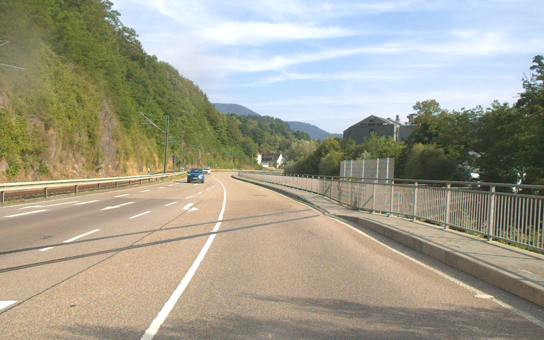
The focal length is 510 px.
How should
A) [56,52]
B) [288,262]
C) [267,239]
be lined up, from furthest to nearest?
1. [56,52]
2. [267,239]
3. [288,262]

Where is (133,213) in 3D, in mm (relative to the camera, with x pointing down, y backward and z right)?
(1413, -17613, -4749)

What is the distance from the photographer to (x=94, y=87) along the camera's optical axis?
64.1m

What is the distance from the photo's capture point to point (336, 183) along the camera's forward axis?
2742cm

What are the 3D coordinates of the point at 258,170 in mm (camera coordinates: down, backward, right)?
(83, -72525, -1888)

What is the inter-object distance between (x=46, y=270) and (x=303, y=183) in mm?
31350

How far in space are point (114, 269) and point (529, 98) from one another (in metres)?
56.6

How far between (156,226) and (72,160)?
36553 millimetres

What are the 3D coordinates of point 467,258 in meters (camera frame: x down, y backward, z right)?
(1.38, -8.26, 3.18)

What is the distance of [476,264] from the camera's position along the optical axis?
26.0ft

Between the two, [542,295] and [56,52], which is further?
[56,52]

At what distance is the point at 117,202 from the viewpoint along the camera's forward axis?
74.3 ft

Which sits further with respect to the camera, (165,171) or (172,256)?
(165,171)

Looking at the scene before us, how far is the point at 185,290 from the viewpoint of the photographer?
6852mm

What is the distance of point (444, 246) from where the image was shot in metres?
9.50

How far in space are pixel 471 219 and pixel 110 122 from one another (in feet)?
197

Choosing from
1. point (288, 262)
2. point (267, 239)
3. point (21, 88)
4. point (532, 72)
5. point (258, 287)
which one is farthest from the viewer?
point (532, 72)

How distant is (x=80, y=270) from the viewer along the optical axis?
822cm

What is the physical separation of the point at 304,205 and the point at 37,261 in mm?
15238

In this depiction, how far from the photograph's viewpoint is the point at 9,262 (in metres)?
8.63

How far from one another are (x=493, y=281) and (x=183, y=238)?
685 cm

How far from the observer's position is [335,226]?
48.4 ft

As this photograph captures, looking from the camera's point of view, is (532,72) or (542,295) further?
(532,72)
